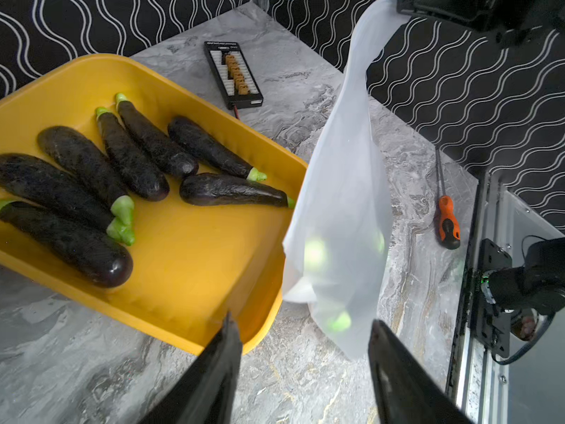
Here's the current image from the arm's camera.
Q: The yellow tray @ 192,264: left or right of the hand? Tell me briefly.
A: Should be left.
Q: how far do the fingers have to go forward to get to the yellow tray @ 192,264
Answer in a sentence.
A: I'd say 17.6cm.
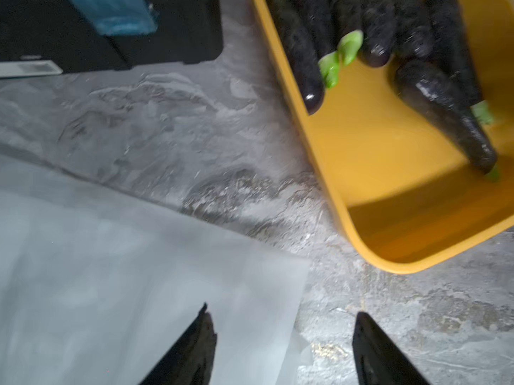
Q: The yellow tray @ 384,146: left or right of the hand? Tell me briefly.
A: Should be right.
Q: how far do the fingers have to go forward to get to the yellow tray @ 384,146
Answer in a sentence.
A: I'd say 20.6cm.
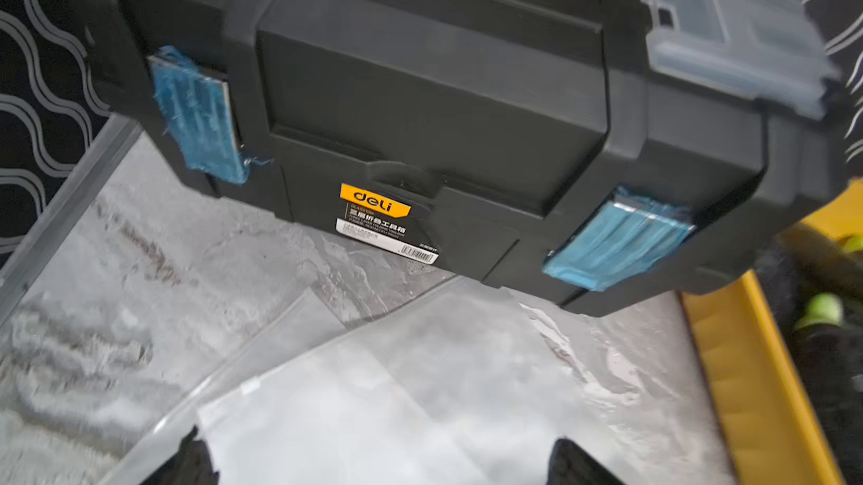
Q: The black toolbox @ 429,100: left or right of the hand? Tell me briefly.
A: Should be right.
Q: how far do the fingers have to go forward to get to the black toolbox @ 429,100
Answer in a sentence.
A: I'd say 11.6cm.
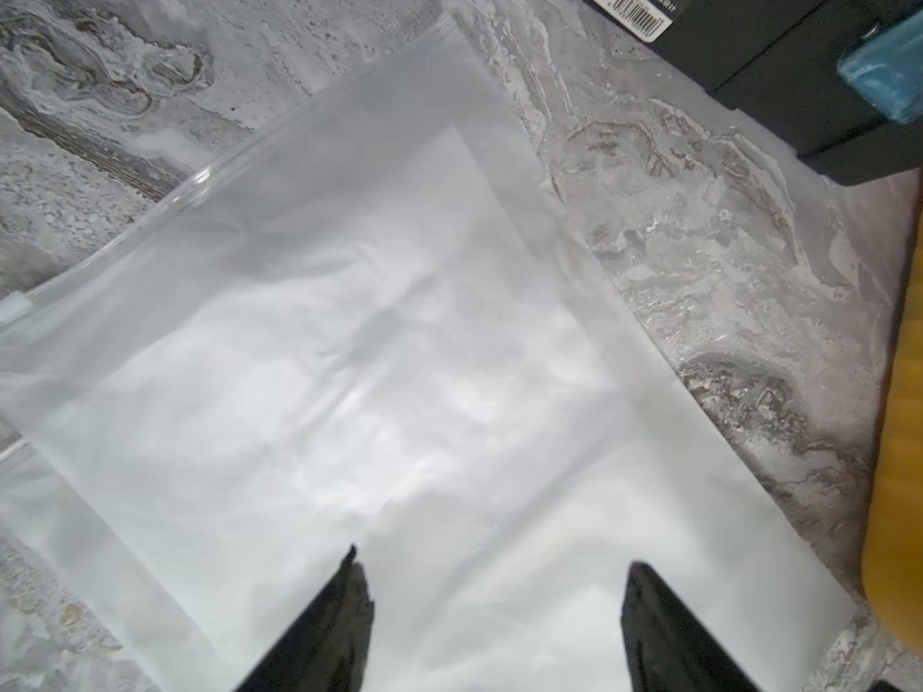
Q: The frosted plastic zip-top bag @ 357,347: left or right of the hand? Tell me briefly.
A: Should be left.
Q: how far do the fingers have to go forward to get to the frosted plastic zip-top bag @ 357,347
Answer in a sentence.
A: I'd say 12.2cm.
